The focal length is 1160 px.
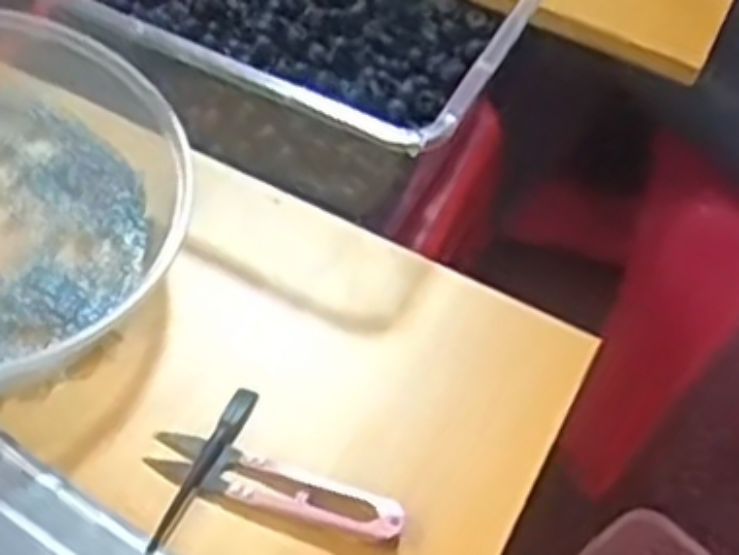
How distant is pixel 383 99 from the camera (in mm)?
684

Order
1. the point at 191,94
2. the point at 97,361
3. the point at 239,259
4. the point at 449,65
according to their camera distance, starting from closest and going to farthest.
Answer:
the point at 97,361 < the point at 239,259 < the point at 191,94 < the point at 449,65

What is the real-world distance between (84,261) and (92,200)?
4.0 centimetres

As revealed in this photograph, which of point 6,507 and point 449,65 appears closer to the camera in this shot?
point 6,507

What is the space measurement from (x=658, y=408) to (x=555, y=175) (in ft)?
0.869

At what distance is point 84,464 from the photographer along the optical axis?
45.1cm

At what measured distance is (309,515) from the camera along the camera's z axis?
448 mm

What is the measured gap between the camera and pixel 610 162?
3.954ft

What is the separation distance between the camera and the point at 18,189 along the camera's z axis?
533 millimetres

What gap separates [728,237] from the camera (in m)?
0.979

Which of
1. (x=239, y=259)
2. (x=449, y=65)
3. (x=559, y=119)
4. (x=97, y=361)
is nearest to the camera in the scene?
(x=97, y=361)

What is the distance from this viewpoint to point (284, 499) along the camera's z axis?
44.9 cm

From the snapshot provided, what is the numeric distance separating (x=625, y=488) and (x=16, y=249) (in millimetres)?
928

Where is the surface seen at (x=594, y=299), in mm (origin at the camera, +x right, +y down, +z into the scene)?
(232, 25, 1274)

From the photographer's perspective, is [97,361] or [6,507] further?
[97,361]

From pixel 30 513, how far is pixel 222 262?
15.8 cm

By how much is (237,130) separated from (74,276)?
0.545 feet

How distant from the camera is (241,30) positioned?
0.672 m

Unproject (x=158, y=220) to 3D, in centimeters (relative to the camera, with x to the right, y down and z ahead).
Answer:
(-9.7, -2.7, 52.5)

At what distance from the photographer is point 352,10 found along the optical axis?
712 millimetres

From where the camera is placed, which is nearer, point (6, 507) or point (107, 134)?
point (6, 507)

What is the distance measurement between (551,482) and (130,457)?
0.834 meters

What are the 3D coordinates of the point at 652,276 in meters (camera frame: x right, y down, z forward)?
(0.250, 0.001, 1.097)
